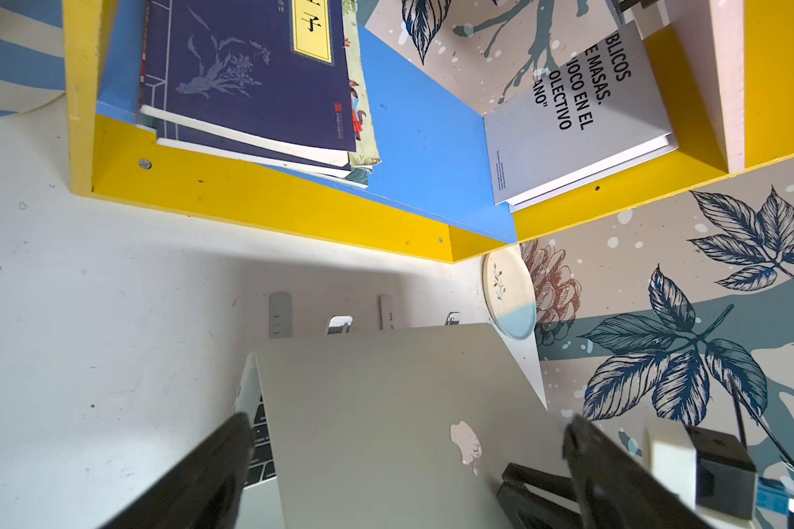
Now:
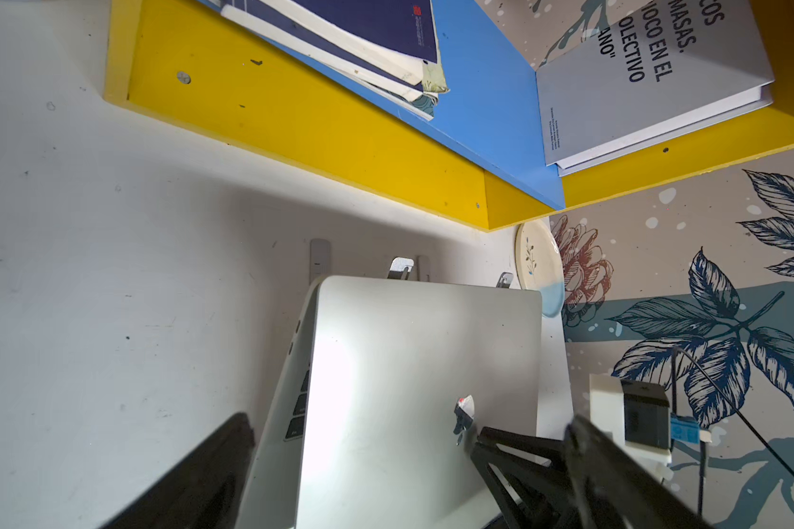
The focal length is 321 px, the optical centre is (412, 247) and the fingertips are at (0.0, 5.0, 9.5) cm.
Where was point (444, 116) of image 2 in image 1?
[381, 181]
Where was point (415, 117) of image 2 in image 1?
[350, 187]
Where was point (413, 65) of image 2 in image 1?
[336, 154]
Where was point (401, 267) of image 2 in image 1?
[340, 323]
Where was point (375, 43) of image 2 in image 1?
[297, 143]
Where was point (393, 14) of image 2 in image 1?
[314, 114]
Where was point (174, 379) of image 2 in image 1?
[137, 440]
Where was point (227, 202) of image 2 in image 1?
[188, 270]
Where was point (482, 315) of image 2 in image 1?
[434, 353]
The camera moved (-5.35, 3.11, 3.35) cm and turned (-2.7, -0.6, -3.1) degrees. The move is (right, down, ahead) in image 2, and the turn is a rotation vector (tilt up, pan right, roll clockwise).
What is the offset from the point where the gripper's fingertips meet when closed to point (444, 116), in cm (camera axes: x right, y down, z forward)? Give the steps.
Match in image 1: (381, 181)
Lens distortion: small
With the camera's turn undone = (381, 181) rotated by (2.7, 0.6, 3.1) degrees = (388, 164)
Parallax in x = 388 - 444 = -56 px
Pixels from centre = 388 - 412 = -24 px
Depth = (focal length * move right - pixels from centre * move ahead) / parallax = (321 * (-5.35) - (-24) * 3.35) / (-56) = (-1717.35 - (-80.4)) / (-56) = -1636.95 / (-56) = 29.2 cm
Right of the camera ~ 2.9 cm
Down from the camera ~ -11.2 cm
Offset = (right, down, depth) - fingertips = (2.9, -11.2, 29.2) - (0.0, 5.0, 9.5) = (2.9, -16.2, 19.7) cm
Is that point where the fingertips would close? no
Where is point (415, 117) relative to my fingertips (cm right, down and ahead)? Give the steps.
Match in image 1: (350, 187)
Lens distortion: small
With the camera's turn undone = (350, 187) rotated by (2.7, 0.6, 3.1) degrees = (357, 168)
Parallax in x = 357 - 415 = -58 px
Pixels from centre = 357 - 412 = -55 px
Depth = (focal length * move right - pixels from centre * move ahead) / parallax = (321 * (-5.35) - (-55) * 3.35) / (-58) = (-1717.35 - (-184.25)) / (-58) = -1533.1 / (-58) = 26.4 cm
Right of the camera ~ 0.3 cm
Down from the camera ~ -10.0 cm
Offset = (right, down, depth) - fingertips = (0.3, -10.0, 26.4) - (0.0, 5.0, 9.5) = (0.3, -15.0, 16.9) cm
Is that point where the fingertips would close? no
